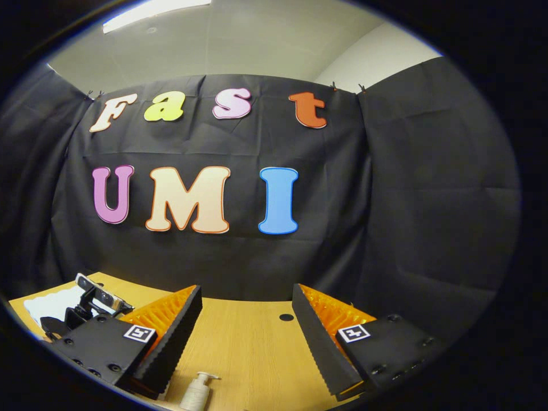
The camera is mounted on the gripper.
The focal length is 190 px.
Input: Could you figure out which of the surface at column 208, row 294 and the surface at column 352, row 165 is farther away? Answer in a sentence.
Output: The surface at column 352, row 165 sits farther back.
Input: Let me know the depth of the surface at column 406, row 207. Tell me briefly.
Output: Looks like 641 millimetres.
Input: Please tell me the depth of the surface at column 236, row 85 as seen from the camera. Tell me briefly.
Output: Depth: 847 millimetres.
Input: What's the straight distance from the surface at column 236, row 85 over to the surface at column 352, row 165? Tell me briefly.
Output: Roughly 824 millimetres.
